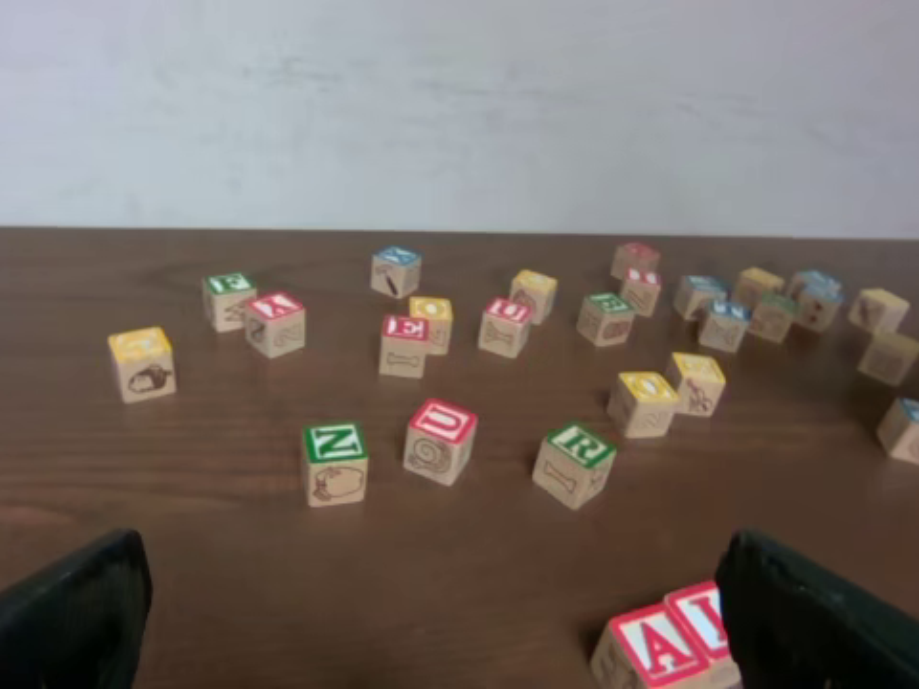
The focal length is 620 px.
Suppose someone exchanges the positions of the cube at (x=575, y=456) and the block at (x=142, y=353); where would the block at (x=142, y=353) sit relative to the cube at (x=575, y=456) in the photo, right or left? Right
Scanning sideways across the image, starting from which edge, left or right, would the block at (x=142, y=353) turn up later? Right
